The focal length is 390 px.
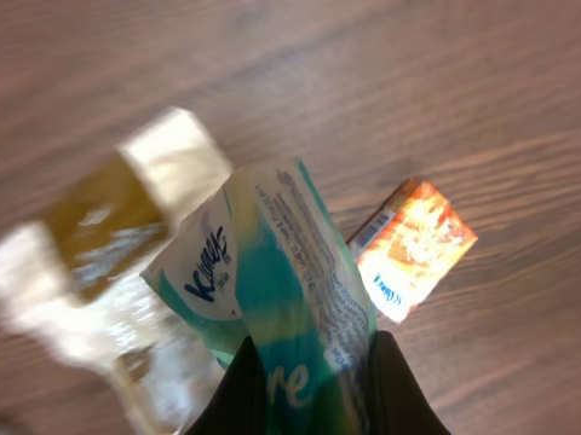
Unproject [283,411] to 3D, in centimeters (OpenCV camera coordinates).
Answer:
(-0.1, 3.7, 7.4)

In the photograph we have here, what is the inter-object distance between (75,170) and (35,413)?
165 millimetres

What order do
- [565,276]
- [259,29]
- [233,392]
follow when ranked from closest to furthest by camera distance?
[233,392], [259,29], [565,276]

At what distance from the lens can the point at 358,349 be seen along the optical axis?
79 millimetres

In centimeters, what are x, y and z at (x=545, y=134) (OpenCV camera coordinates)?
(17.7, -5.8, 26.4)

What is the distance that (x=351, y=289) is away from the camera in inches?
3.41

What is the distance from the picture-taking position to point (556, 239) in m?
0.278

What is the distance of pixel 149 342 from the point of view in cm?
26.2

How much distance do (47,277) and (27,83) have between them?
11.6cm

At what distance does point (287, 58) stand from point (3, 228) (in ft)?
0.662

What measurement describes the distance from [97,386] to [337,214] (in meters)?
0.196

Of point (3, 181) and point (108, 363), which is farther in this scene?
point (108, 363)

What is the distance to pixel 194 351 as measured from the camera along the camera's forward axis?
0.875ft

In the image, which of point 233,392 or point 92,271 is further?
point 92,271

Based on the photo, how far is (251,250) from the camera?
0.278ft

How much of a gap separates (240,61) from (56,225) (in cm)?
15.1

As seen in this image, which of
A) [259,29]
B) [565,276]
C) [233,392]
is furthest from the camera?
[565,276]

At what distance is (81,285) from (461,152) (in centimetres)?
26.2

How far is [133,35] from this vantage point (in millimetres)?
232

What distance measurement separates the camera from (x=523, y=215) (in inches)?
10.72

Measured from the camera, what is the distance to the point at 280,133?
248mm

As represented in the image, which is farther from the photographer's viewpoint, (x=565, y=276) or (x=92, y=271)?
(x=565, y=276)

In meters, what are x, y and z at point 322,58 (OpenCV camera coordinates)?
(0.020, -0.099, 0.243)
